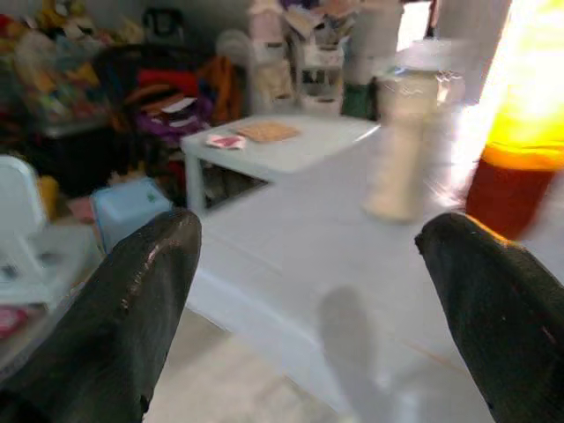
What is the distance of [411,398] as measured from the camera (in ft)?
0.50

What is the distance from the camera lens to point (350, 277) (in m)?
0.22

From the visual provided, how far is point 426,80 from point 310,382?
20.6 cm

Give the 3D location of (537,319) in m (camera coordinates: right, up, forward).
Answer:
(0.044, -0.019, 0.061)

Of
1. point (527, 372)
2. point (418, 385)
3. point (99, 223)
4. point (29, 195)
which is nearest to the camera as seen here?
point (527, 372)

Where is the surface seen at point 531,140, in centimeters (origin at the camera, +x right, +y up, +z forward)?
(17.7, 4.8, 25.1)

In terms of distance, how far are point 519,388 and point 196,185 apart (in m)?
1.33

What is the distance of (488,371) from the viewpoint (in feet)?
0.24

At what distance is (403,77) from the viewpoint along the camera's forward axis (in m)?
0.25

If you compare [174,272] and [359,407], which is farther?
[359,407]

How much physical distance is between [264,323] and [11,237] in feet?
2.58

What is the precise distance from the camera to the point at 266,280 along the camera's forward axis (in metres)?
0.22

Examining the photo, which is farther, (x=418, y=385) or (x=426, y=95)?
(x=426, y=95)

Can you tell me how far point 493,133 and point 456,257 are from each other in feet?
0.81

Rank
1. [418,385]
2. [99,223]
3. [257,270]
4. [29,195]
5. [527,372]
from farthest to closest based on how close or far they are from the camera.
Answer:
[99,223] → [29,195] → [257,270] → [418,385] → [527,372]

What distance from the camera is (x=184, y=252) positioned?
0.288 ft

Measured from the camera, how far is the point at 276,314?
197mm

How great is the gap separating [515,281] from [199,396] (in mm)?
995

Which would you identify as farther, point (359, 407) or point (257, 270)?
point (257, 270)

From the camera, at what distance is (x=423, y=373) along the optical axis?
0.16m

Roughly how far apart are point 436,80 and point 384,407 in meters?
0.20

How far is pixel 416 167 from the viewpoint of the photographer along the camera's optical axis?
0.27 m

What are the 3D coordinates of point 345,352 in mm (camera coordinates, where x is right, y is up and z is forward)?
(31, -71, 174)
